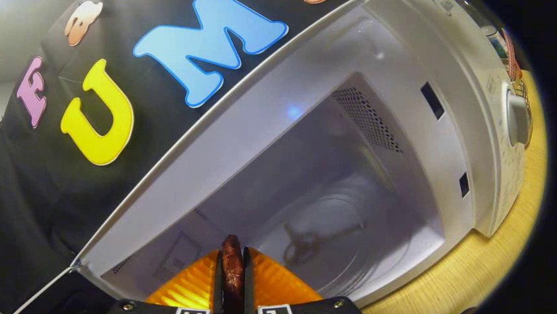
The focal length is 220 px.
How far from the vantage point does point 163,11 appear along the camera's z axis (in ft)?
1.387

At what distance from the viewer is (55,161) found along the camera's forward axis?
1.475 feet

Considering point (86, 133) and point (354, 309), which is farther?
point (86, 133)

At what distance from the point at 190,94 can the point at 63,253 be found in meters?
0.860

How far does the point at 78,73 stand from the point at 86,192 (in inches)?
18.46

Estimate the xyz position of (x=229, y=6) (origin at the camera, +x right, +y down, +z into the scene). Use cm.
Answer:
(-10.2, -46.7, 43.9)

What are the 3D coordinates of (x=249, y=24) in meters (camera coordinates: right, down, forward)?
(-0.053, -0.387, 0.452)

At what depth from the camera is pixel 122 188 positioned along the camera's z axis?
48.6 cm

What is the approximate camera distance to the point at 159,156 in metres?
0.485

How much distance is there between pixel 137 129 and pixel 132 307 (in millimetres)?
543

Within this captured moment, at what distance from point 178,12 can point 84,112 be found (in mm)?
448

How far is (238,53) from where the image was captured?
1.521 ft

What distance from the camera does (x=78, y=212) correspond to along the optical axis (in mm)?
475

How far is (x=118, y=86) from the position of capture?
0.447m

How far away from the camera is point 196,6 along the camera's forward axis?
430 millimetres

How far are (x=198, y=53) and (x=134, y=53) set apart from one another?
199 millimetres

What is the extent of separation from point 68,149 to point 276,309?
785mm

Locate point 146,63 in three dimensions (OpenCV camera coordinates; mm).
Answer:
(-332, -295, 445)

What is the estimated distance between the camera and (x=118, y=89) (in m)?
0.448

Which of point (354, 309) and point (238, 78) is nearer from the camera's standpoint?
point (354, 309)

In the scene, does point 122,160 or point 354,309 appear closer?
point 354,309
